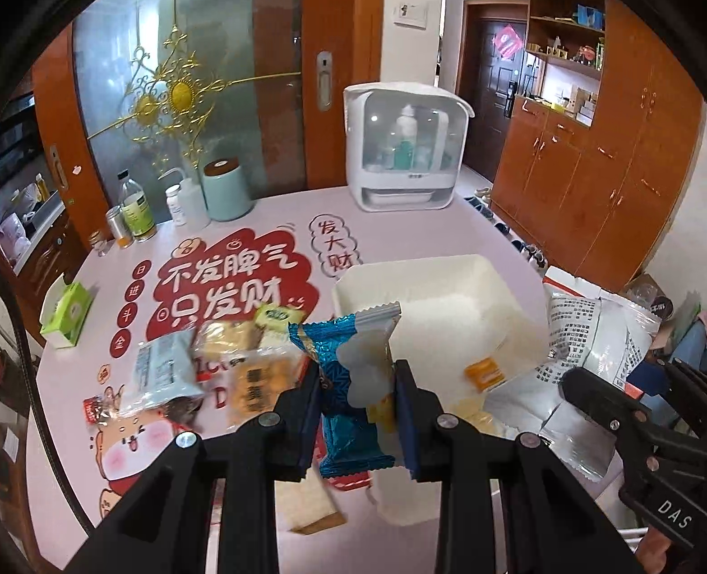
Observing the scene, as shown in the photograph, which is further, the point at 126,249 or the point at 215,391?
the point at 126,249

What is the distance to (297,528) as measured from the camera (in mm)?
207

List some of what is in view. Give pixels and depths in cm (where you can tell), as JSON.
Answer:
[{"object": "green tissue box", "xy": [67, 313]}, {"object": "grey pouch", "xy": [164, 366], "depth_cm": 29.2}, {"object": "blue foil snack packet", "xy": [351, 393], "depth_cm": 10.4}, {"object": "desk", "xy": [274, 210], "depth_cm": 63.7}, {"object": "white rectangular bin", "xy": [418, 282], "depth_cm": 41.1}]

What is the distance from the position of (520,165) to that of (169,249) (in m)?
2.160

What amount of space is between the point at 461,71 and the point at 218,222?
10.126 feet

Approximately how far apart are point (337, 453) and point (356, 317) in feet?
0.195

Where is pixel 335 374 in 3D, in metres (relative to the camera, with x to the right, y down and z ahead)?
(-0.007, 0.034, 0.106)

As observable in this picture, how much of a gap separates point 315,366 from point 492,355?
34.9cm

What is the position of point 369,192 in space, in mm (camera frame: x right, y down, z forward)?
(35, -209, 589)

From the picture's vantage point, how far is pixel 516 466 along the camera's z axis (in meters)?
0.056

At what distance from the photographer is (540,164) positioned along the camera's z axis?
1467mm

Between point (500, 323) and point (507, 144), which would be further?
point (507, 144)

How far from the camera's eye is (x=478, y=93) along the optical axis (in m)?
2.293

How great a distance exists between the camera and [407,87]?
452 mm

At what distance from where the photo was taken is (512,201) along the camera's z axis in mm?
1846

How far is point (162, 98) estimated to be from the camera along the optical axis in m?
0.426

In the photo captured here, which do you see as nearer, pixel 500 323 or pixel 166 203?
pixel 500 323

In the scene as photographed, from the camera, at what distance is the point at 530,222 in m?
1.719
